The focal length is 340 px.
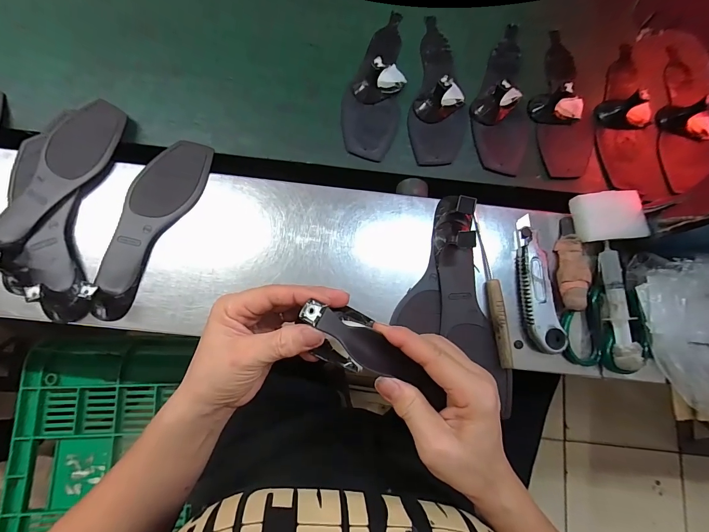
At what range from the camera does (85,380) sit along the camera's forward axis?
0.594 meters

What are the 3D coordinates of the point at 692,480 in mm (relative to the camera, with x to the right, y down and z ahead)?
(1378, 875, 1398)

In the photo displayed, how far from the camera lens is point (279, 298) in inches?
10.07

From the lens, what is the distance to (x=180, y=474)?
0.904 feet

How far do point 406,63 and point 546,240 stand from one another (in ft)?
1.027

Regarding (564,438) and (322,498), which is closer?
(322,498)

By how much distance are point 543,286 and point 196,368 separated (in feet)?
1.204

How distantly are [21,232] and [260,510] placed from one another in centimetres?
40.3

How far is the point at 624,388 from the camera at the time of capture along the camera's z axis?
113.0 centimetres

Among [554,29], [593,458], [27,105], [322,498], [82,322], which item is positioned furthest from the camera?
[593,458]

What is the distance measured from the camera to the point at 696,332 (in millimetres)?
346

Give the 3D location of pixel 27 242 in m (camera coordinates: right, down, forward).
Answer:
(-0.366, -0.026, 0.384)

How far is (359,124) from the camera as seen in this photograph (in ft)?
1.527

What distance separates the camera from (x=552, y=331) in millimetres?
397

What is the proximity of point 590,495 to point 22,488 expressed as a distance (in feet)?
5.259

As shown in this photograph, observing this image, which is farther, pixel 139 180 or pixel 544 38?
pixel 544 38

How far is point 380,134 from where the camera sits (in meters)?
0.464

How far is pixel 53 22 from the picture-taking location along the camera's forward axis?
18.73 inches

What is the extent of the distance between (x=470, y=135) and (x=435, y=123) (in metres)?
0.050

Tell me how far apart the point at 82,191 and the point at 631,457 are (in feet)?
5.540

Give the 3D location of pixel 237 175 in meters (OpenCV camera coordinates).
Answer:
(-0.148, -0.114, 0.432)

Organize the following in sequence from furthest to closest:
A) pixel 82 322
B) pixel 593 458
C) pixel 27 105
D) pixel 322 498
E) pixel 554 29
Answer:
pixel 593 458, pixel 554 29, pixel 27 105, pixel 82 322, pixel 322 498

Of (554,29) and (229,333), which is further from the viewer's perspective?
(554,29)
